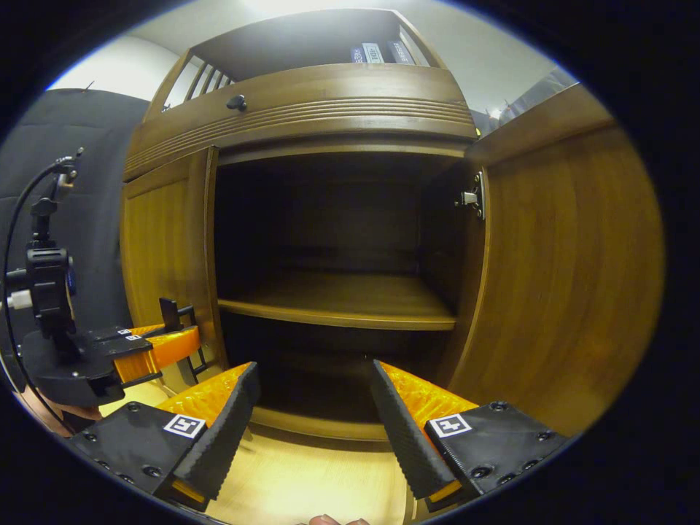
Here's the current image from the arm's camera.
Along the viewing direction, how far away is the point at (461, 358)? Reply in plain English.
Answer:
Its depth is about 218 mm.
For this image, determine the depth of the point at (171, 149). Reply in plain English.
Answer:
224 mm or so.
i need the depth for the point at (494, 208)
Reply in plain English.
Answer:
It's roughly 181 mm from the lens.
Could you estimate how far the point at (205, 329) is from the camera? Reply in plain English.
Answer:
About 231 mm from the camera.
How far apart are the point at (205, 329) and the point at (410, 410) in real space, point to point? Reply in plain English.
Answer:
Approximately 250 mm.
